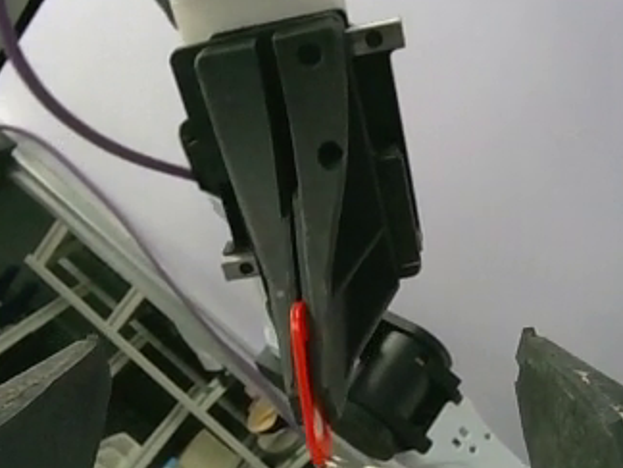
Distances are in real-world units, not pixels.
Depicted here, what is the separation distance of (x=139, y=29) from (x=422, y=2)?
1.082ft

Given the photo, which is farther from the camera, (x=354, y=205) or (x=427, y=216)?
(x=427, y=216)

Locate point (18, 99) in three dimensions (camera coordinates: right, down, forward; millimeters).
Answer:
(-364, -167, 956)

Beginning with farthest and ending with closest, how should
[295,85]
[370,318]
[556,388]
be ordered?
[370,318] → [295,85] → [556,388]

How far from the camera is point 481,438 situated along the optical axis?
22.26 inches

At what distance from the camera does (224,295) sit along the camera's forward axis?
0.95 meters

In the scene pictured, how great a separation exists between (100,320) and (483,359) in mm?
2113

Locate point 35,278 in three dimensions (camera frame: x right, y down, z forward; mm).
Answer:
(-1082, 175, 3003)

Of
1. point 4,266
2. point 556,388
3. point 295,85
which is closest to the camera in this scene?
point 556,388

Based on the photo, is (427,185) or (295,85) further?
(427,185)

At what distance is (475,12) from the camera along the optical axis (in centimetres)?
76.1

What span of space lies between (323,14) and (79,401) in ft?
0.56

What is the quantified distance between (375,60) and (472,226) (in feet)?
1.96

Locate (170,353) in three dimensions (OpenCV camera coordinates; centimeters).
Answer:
(-53.5, 45.4, 288.9)

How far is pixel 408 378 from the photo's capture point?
1.805 ft

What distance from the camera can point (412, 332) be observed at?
57.1cm

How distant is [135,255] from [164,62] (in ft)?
0.78

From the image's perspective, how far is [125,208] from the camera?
958 millimetres

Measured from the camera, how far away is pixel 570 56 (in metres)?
0.75

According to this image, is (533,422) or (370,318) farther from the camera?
(370,318)

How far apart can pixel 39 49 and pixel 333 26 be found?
0.79m

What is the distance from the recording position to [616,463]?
0.312 feet

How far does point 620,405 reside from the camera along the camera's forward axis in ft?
0.33
